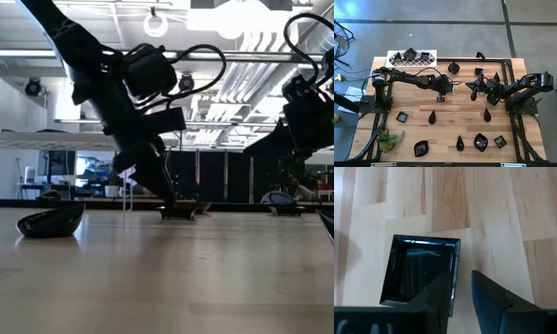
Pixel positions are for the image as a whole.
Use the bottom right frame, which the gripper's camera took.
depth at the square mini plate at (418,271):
13.8 cm.
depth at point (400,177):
17.5 cm.
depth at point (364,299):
14.9 cm.
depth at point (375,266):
15.5 cm.
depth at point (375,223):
16.8 cm.
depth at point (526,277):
12.2 cm.
